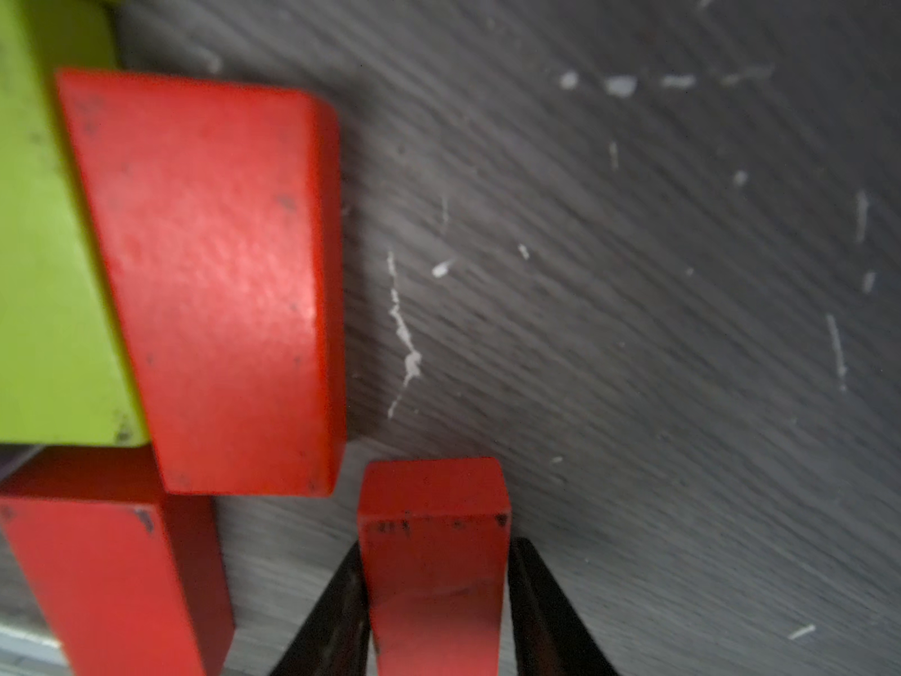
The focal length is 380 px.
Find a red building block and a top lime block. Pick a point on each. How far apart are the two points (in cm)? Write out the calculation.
Red building block: pixel (409, 566), depth ≈ 7.6 cm
Top lime block: pixel (30, 378), depth ≈ 5.4 cm
Difference in the image plane ≈ 6.4 cm
Depth difference = 7.6 - 5.4 = 2.2 cm
Distance = sqrt(difference in the image plane^2 + depth difference^2) = sqrt(6.4^2 + 2.2^2) = 6.8 cm
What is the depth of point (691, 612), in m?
0.106
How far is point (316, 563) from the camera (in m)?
0.091
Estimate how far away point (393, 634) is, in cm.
8.4
